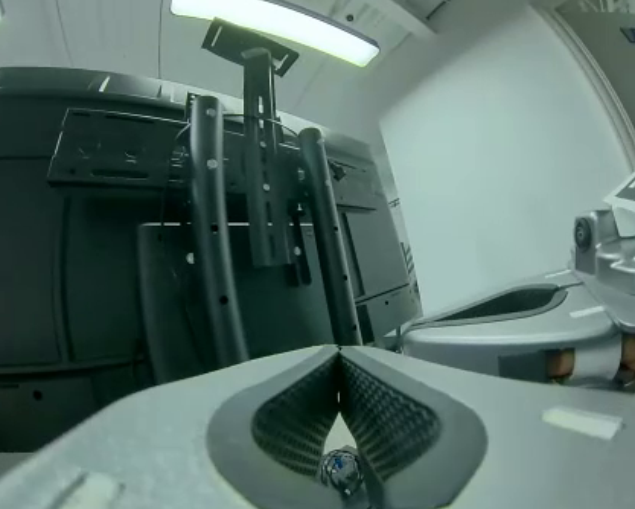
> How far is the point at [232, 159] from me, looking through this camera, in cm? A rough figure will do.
around 36cm
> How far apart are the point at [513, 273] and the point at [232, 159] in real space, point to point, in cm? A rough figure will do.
around 138cm
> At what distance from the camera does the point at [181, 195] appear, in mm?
around 309mm
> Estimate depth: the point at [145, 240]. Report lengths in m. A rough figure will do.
around 0.31m
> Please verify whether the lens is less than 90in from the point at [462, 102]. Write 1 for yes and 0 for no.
1
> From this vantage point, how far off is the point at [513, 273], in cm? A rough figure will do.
around 100cm
